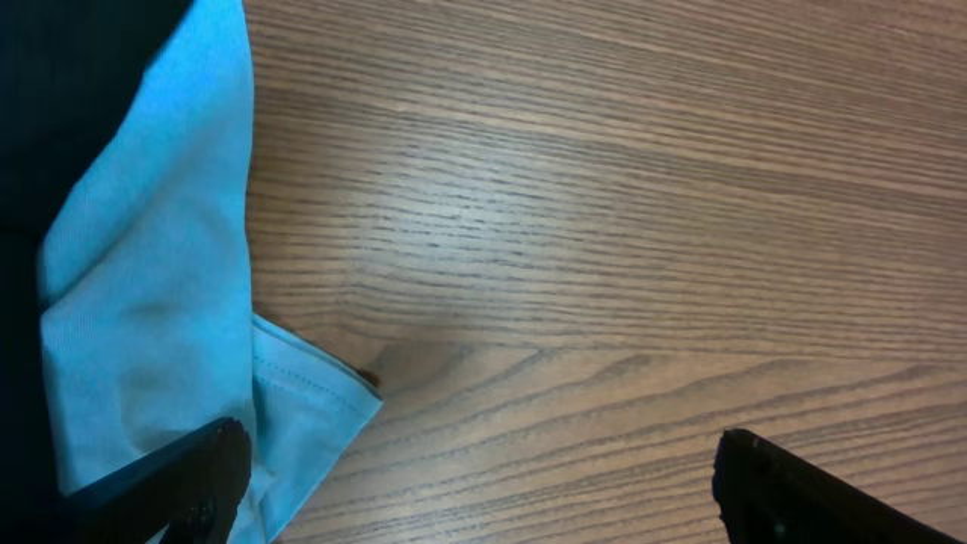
(1) how far forward along the tool axis is the light-blue garment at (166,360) relative to the finger tips
Report lengths in inches.
Solution: 2.4 in
(2) How far is the light-blue garment displaced sideways from the gripper fingers in inches?
Solution: Left: 4.1 in
